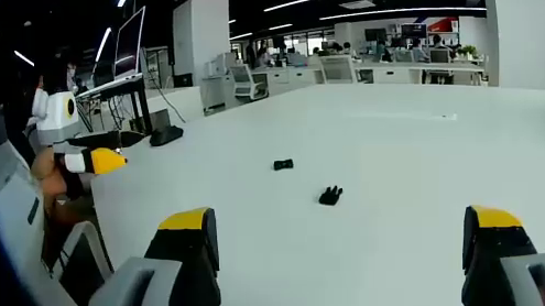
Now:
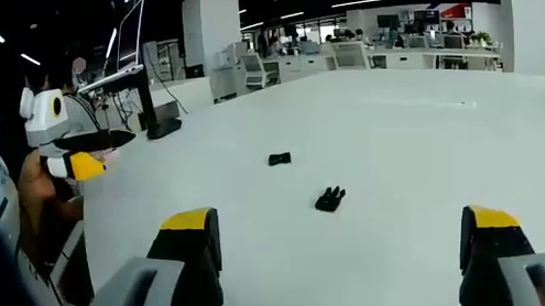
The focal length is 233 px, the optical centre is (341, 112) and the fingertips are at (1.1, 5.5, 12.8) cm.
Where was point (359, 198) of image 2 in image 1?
[356, 198]
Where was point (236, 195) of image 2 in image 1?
[240, 197]
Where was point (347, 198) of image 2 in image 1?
[343, 197]
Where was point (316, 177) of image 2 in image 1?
[316, 179]
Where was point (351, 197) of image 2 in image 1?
[348, 196]
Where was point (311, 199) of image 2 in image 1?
[312, 198]
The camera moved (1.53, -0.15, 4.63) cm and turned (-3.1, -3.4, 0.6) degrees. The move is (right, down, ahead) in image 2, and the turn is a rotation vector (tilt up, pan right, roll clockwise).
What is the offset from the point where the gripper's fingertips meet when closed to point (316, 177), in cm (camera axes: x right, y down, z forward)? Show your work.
Same point in image 1: (316, 179)
Lens distortion: small
Without the rotation = (316, 179) rotated by (3.1, 3.4, -0.6) degrees = (331, 165)
Parallax in x = 331 − 316 = 15 px
Pixels from centre = 331 − 341 = -10 px
Depth = (focal length × move right − pixels from centre × move ahead) / parallax = (233 × 1.53 − (-10) × 4.63) / 15 = (356.49 − (-46.3)) / 15 = 402.79 / 15 = 26.9 cm
Right of the camera ≈ -2.9 cm
Down from the camera ≈ 7.8 cm
Offset = (right, down, depth) − fingertips = (-2.9, 7.8, 26.9) − (1.1, 5.5, 12.8) = (-4.0, 2.3, 14.1) cm
Is that point where the fingertips would close? no
